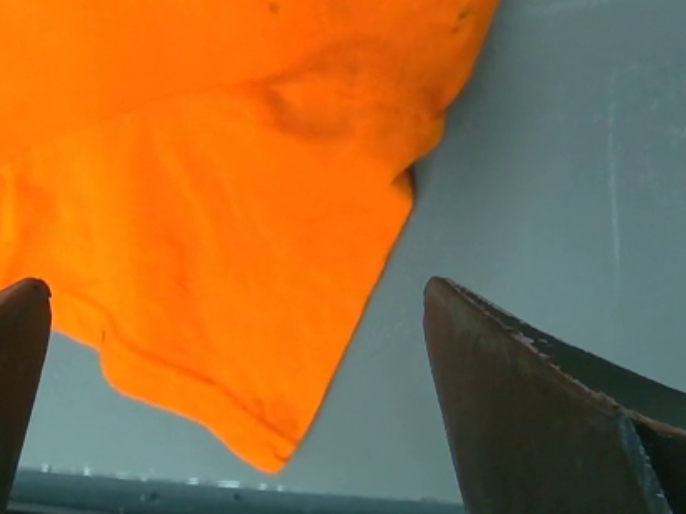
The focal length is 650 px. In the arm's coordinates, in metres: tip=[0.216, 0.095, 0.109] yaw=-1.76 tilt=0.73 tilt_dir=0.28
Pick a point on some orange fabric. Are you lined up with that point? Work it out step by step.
Orange fabric: at (172, 34)
Spot straight below the gripper: (336, 202)
Gap right in the image ~ -0.063 m
Gap up in the image ~ 0.058 m
Image right, in the arm's axes = (cos(yaw), sin(yaw)) = (cos(-1.76), sin(-1.76)) = (-0.188, -0.982)
Image up, in the arm's axes = (-sin(yaw), cos(yaw)) = (0.982, -0.188)
Move = gap right * image right + gap up * image up = -0.063 * (-0.188, -0.982) + 0.058 * (0.982, -0.188) = (0.069, 0.051) m
Goal = tip + move = (0.216, 0.095) + (0.069, 0.051) = (0.285, 0.146) m
Distance to move = sqrt(0.069**2 + 0.051**2) = 0.086 m
Lined up (within 0.02 m)? 0.086 >= 0.02, so no
